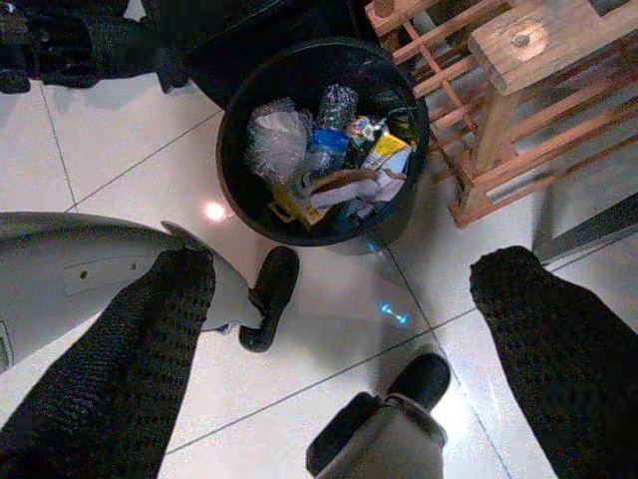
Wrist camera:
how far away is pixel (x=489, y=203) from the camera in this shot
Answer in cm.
Roughly 57.3 cm.

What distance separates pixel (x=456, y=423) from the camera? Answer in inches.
About 23.8 in.

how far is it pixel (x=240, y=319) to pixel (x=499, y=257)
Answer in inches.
Around 20.6 in.

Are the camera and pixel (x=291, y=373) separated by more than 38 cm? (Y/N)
Y

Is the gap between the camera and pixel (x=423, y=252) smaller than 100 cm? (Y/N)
Y

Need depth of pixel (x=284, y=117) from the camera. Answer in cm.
The camera is 54.7 cm from pixel (x=284, y=117).

